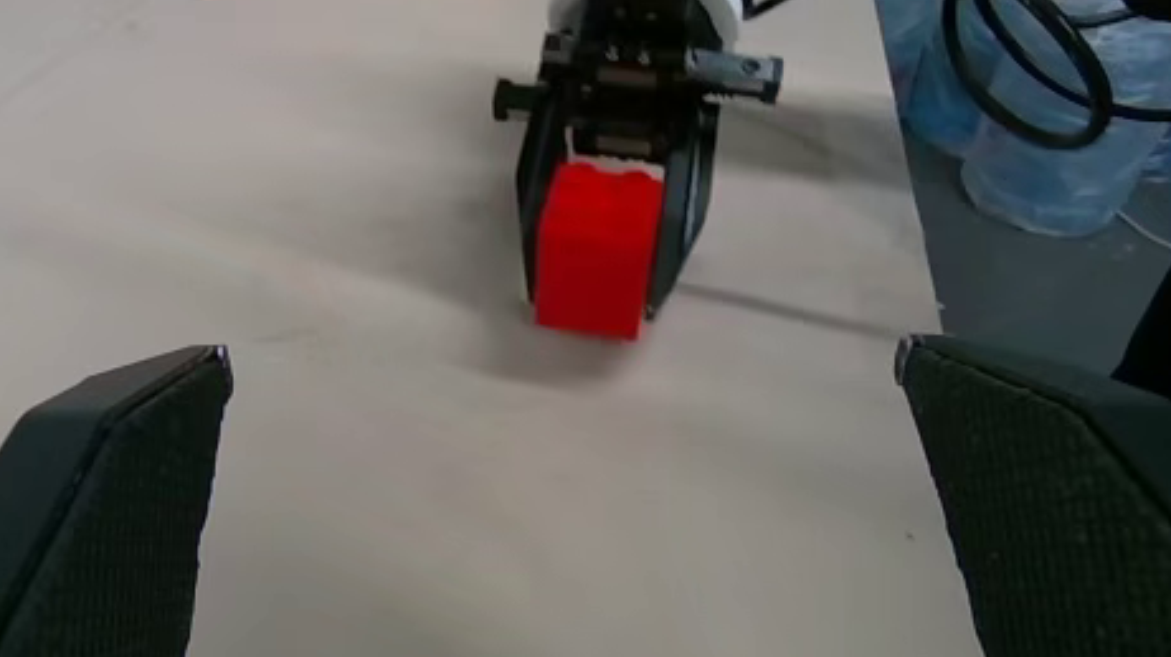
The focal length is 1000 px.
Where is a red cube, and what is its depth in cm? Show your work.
Location: (594, 247)
Edge pixels: (581, 332), (608, 170)
Size in pixels = sqrt((608 - 581)**2 + (332 - 170)**2) = 164 px
Actual size ~ 4.8 cm
Depth = focal length * actual size / size in pixels = 1000 * 4.8 / 164 = 29.3 cm
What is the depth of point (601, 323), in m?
0.290
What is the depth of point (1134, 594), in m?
0.067
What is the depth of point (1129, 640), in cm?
6.7
